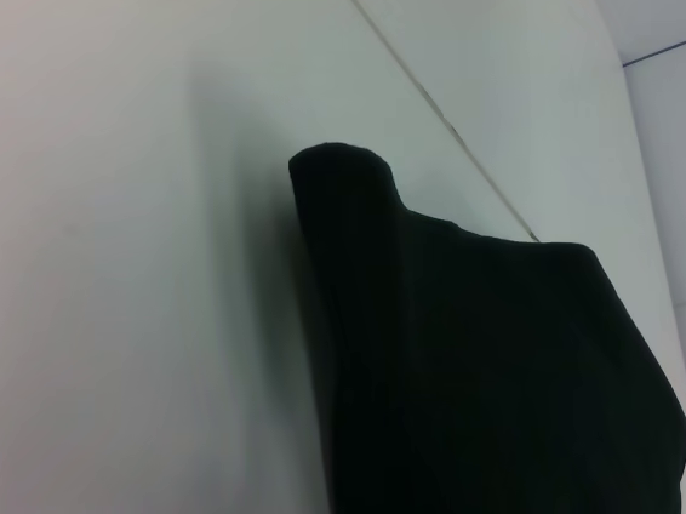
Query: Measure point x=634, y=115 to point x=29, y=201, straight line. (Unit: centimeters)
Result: 93.8cm.
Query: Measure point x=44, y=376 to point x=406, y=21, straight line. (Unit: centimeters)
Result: 26.9cm.
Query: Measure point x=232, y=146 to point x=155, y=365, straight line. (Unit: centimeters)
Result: 7.2cm.
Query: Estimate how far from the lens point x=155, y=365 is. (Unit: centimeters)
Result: 15.7cm.
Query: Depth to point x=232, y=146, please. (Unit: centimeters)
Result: 20.4cm.
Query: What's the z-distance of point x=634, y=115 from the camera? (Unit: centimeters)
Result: 95.8cm.
